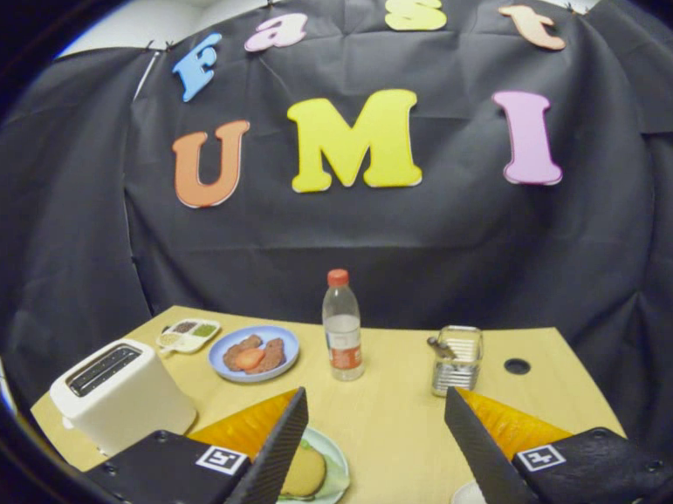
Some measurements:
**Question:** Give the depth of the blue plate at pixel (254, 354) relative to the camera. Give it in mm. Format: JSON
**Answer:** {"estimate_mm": 550}

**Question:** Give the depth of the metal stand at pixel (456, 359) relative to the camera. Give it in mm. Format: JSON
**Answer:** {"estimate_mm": 365}

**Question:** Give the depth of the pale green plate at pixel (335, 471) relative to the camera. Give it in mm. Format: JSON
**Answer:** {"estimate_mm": 249}

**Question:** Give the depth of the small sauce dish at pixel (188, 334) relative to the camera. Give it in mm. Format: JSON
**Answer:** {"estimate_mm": 659}

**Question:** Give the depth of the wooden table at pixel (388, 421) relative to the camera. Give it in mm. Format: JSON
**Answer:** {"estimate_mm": 360}

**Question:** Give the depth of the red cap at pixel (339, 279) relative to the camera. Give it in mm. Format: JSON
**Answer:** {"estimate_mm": 445}

